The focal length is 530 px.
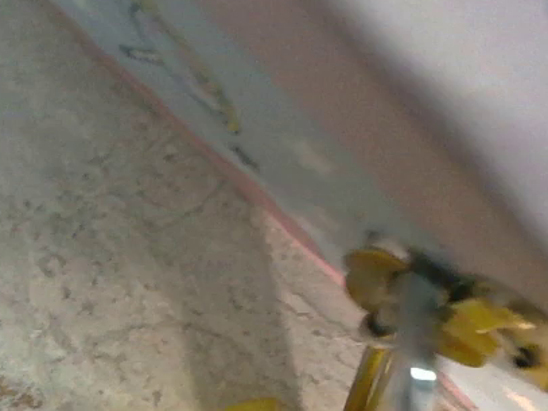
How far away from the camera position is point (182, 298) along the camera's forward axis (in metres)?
0.097

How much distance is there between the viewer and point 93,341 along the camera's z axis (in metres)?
0.093

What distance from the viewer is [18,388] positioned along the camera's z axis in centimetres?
9.0

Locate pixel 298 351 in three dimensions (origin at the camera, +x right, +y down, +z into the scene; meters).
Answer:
(0.005, 0.029, 0.103)

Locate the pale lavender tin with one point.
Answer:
(276, 134)

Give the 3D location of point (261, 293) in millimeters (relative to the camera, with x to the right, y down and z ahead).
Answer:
(-2, 17, 101)

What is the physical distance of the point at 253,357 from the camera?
0.330ft

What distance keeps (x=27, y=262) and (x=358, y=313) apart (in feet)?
0.203

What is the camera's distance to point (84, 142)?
0.304ft

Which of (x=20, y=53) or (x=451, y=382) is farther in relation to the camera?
(x=451, y=382)

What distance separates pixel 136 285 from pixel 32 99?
0.116 feet

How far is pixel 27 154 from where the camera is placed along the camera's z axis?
0.090 metres

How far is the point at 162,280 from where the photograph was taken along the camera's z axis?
0.096 m

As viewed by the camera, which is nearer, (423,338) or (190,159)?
(423,338)

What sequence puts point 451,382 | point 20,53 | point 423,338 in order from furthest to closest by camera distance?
point 451,382
point 20,53
point 423,338

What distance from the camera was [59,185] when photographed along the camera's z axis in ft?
0.300

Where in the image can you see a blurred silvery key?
[412, 356]

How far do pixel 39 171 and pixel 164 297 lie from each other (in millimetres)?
30
